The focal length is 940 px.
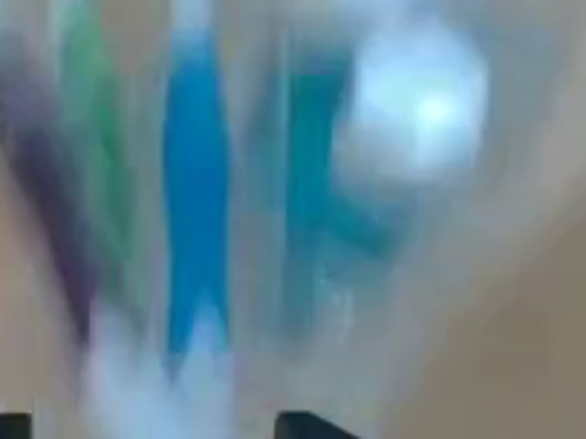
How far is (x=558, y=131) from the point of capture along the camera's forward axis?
288 millimetres

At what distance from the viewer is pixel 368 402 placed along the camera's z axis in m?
0.243

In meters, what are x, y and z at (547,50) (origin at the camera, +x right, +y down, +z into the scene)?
(0.070, -0.048, 0.300)

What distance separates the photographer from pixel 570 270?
0.883ft

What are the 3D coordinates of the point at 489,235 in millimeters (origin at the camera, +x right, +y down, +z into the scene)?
(50, 5, 270)

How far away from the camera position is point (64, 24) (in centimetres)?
27.8

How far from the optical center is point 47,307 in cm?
23.8

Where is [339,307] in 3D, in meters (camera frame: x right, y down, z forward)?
(0.011, 0.023, 0.253)

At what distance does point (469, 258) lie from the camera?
0.266 meters

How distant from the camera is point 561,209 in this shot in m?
0.277

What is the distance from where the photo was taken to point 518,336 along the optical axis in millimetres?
258

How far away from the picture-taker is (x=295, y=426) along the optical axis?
0.104m
